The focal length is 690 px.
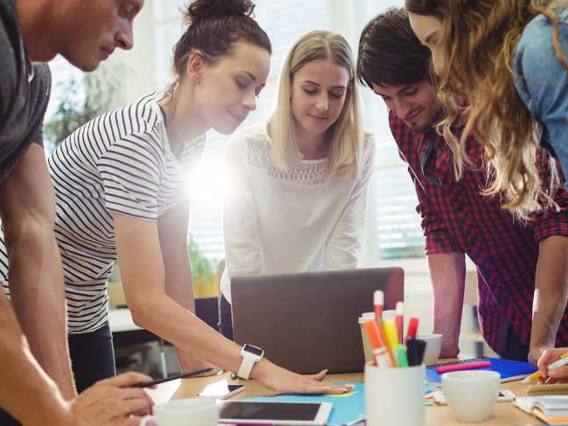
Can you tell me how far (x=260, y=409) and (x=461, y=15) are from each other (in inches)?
30.9

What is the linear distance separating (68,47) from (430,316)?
12.5 feet

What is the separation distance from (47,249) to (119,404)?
530 millimetres

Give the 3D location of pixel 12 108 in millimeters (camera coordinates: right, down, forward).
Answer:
(-397, -152, 1046)

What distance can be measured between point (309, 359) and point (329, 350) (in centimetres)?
5

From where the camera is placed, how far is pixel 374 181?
5.17 meters

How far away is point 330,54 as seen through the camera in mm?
2102

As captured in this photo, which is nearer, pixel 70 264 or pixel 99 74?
pixel 70 264

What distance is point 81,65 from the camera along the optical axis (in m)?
1.27

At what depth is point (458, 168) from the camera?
184 centimetres

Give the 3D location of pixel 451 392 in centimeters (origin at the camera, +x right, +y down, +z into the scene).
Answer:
(25, 27, 103)

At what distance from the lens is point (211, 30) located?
190cm

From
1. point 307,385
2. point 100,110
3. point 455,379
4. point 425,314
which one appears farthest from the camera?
point 100,110

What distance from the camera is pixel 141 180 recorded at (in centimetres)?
156

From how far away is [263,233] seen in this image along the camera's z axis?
2.20 metres

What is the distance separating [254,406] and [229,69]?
988 mm

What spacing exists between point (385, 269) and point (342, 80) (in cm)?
82

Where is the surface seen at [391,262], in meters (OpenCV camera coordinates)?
(0.80, 0.37, 5.13)

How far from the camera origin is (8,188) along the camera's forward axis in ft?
4.75

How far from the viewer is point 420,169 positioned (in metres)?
1.99

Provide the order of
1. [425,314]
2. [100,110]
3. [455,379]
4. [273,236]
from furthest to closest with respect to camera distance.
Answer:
[100,110]
[425,314]
[273,236]
[455,379]

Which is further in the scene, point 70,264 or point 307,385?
point 70,264

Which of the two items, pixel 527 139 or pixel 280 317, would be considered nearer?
pixel 527 139
